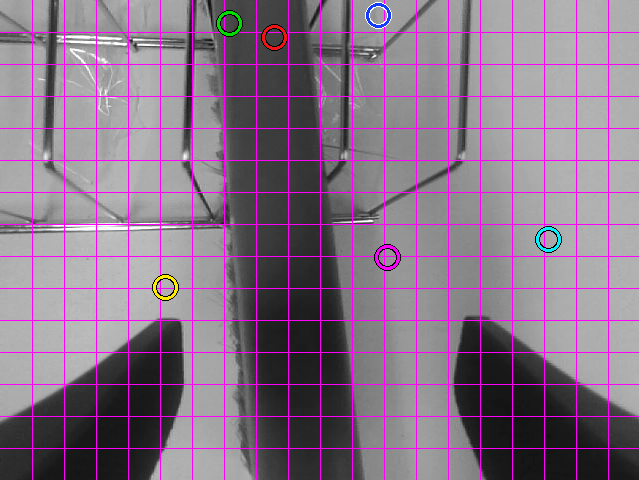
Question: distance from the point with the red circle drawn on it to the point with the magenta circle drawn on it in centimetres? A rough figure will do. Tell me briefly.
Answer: Straight line: 13 centimeters.

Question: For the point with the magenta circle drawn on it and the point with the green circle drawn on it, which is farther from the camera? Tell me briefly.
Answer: The more distant is the point with the magenta circle drawn on it.

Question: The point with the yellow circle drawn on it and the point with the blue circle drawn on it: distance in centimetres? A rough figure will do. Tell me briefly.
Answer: It comes to 17 centimeters.

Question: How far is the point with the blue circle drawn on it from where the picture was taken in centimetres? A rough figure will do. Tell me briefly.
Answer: 26 centimeters, roughly.

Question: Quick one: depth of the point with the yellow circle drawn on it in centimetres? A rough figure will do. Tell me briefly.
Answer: Close to 24 centimeters.

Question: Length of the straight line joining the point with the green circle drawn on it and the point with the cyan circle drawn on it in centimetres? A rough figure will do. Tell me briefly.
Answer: Close to 20 centimeters.

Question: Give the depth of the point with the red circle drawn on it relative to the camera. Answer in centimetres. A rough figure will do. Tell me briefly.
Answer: Depth: 15 centimeters.

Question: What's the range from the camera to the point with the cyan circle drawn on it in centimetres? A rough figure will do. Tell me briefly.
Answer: It's roughly 27 centimeters from the lens.

